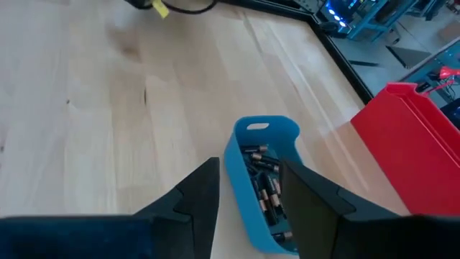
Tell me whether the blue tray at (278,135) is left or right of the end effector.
right

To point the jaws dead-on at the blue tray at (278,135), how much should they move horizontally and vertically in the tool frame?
57 millimeters to the right, then 67 millimeters down

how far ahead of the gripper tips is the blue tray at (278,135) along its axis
roughly 206 millimeters

